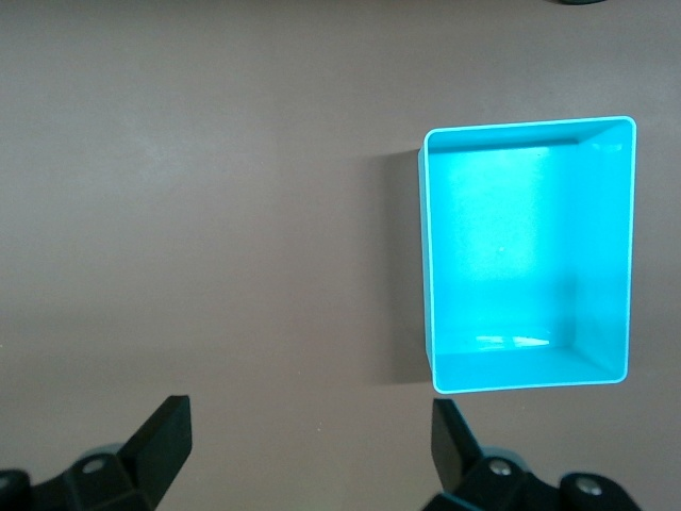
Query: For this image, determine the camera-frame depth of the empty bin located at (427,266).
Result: 55.3cm
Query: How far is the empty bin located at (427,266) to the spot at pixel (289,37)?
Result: 35.7cm
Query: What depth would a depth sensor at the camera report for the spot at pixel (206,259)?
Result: 59.3cm
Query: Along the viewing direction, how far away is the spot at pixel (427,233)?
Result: 52.2cm
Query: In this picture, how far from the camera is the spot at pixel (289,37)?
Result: 54.7cm
